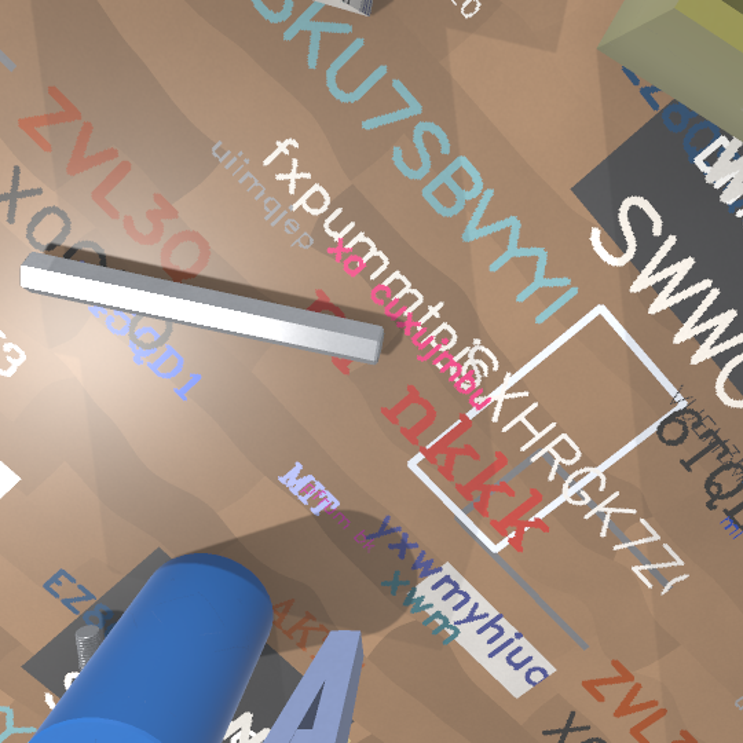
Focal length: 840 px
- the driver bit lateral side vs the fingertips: left
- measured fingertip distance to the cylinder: 116 millimetres
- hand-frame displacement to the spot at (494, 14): 15 millimetres left; 60 millimetres up; 120 millimetres forward
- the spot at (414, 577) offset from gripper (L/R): 36 millimetres left
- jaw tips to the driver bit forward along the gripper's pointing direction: 98 millimetres
